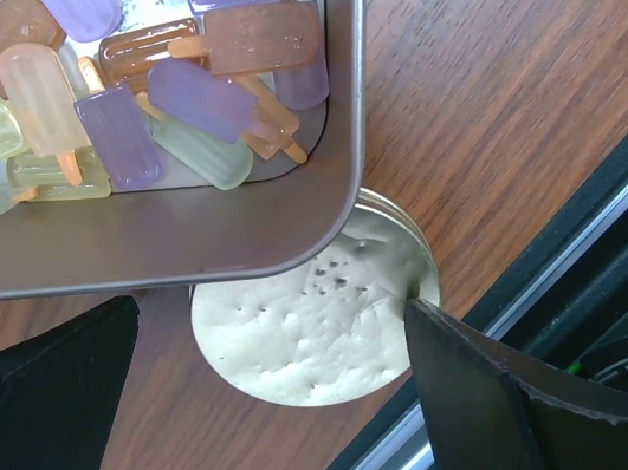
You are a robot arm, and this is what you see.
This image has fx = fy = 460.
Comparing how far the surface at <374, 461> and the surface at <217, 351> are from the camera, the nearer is the surface at <217, 351>.
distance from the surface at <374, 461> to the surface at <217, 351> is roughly 11 cm
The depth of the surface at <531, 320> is 18 cm.
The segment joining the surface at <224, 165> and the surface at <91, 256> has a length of 4 cm.
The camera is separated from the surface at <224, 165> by 13 cm.
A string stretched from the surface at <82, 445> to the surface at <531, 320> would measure 16 cm.
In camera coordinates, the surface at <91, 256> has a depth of 10 cm.
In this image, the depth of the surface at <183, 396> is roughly 17 cm.
